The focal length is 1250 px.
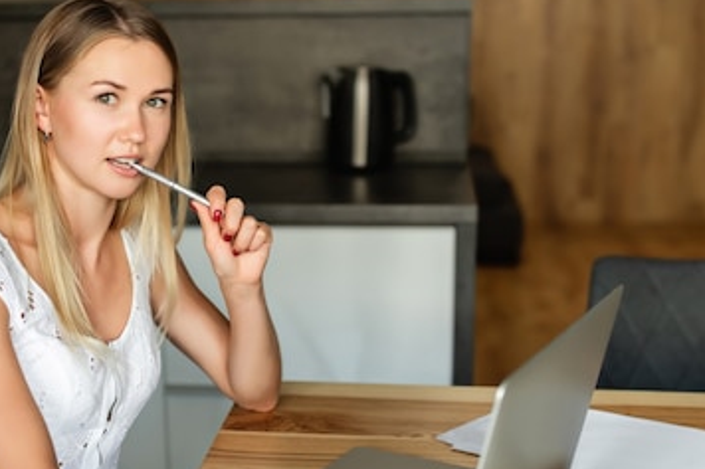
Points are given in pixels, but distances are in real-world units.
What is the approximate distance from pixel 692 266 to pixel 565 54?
452 cm

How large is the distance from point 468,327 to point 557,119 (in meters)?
4.16

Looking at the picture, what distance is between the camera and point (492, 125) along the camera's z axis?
6.52 metres

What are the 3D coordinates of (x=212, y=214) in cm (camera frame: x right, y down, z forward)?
(-16, -2, 141)

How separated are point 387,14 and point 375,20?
31 mm

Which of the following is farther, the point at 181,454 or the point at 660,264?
the point at 181,454

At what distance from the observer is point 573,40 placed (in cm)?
641

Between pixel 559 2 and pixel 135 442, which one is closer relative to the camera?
pixel 135 442

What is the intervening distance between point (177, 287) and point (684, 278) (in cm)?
87

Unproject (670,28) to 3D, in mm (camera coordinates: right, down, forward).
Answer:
(1581, -1024, 6368)

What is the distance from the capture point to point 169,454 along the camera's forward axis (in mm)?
2549

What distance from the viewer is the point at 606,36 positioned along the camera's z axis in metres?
6.39

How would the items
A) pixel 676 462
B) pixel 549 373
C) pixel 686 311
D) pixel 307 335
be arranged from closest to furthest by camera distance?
pixel 549 373, pixel 676 462, pixel 686 311, pixel 307 335

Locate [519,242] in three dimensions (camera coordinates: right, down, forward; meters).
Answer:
(0.74, 0.04, 5.58)

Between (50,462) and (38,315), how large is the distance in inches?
8.0

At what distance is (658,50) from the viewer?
6392 mm

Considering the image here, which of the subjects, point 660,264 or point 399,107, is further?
point 399,107

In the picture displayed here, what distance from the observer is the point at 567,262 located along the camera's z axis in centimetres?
573

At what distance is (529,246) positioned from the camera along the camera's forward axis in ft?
20.0

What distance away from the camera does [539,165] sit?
654cm

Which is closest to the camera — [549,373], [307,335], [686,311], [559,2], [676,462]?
[549,373]

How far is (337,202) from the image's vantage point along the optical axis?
96.8 inches

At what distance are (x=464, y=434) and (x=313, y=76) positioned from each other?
5.50 feet
